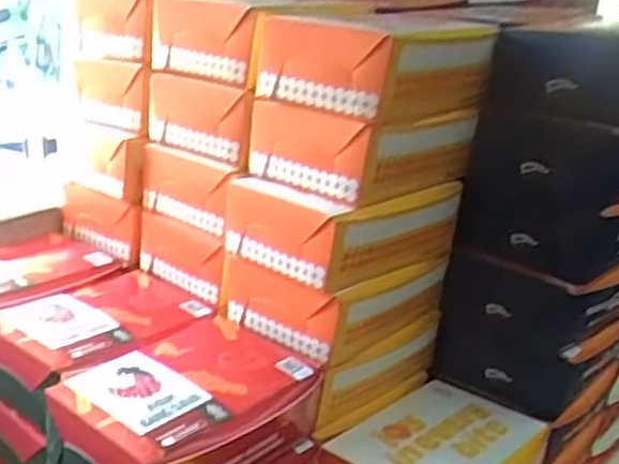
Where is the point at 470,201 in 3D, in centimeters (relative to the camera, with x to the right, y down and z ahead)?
(14.0, -2.6, 71.1)

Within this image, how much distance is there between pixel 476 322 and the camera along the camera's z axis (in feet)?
2.37

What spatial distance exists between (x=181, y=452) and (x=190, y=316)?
0.19m

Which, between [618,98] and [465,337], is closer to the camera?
[618,98]

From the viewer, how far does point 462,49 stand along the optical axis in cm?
59.1

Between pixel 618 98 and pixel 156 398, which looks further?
pixel 618 98

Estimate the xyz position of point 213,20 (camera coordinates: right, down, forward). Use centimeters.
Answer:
(-7.8, -17.1, 63.5)

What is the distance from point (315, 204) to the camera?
0.60 m

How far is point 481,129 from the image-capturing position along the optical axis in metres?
0.69

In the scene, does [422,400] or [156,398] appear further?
[422,400]

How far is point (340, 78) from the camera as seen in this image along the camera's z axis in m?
0.57

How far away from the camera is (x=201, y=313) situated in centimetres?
67.0

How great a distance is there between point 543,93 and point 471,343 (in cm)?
22.9

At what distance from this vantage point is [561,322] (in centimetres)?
67.9

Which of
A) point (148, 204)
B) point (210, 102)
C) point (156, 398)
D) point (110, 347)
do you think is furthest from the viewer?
point (148, 204)

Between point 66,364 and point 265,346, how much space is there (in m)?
0.15

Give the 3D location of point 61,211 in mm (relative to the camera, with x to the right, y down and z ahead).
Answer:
(-259, -21, 797)

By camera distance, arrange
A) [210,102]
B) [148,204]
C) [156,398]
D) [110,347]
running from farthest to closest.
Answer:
[148,204] > [210,102] > [110,347] > [156,398]

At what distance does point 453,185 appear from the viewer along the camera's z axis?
26.49 inches

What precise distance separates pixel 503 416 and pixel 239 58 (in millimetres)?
373

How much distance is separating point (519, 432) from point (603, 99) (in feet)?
0.90

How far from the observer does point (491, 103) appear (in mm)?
682

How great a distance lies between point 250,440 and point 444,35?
313 millimetres
